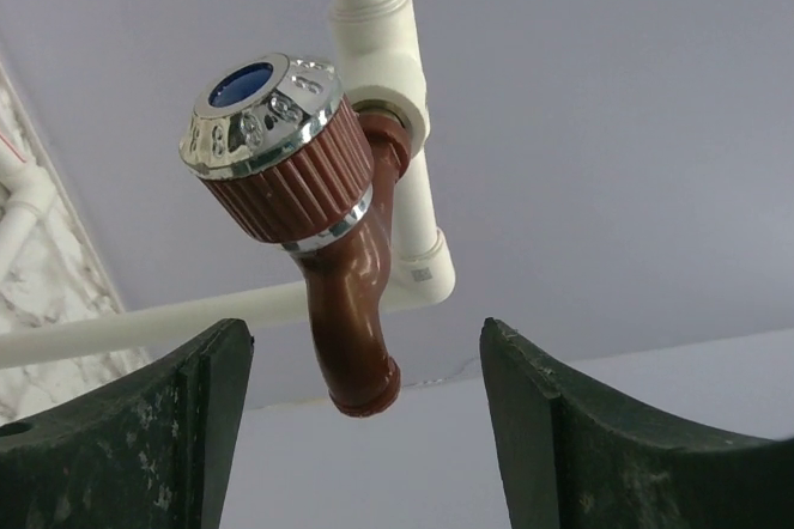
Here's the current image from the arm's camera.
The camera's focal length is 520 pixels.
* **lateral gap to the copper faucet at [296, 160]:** 1.1 cm to the left
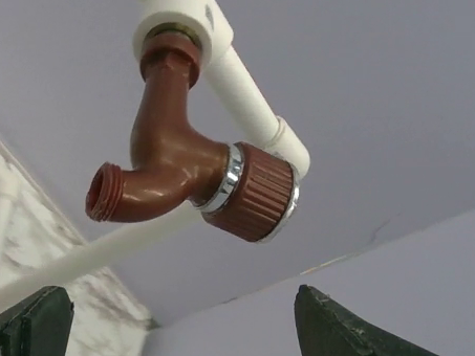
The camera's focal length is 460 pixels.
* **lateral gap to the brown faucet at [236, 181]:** 2.0 cm to the right
